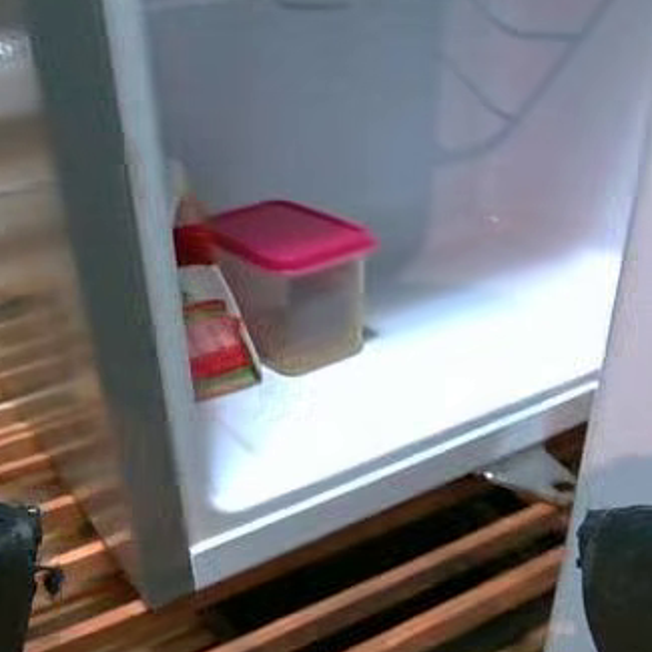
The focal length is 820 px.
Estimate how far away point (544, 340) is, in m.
0.471
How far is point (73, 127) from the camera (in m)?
0.252
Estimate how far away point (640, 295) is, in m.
0.213
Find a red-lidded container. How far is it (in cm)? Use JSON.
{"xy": [289, 257], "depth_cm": 41.4}
